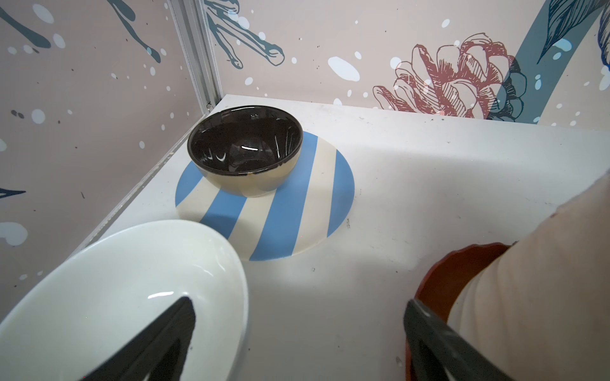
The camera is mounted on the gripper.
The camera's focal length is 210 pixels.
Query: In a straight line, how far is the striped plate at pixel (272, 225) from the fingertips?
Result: 122 millimetres.
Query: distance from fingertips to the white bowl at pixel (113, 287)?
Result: 122 millimetres.
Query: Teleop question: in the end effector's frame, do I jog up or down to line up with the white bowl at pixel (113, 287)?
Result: Down.
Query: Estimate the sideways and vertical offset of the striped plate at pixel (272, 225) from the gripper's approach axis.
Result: Left: 29 millimetres, down: 41 millimetres.
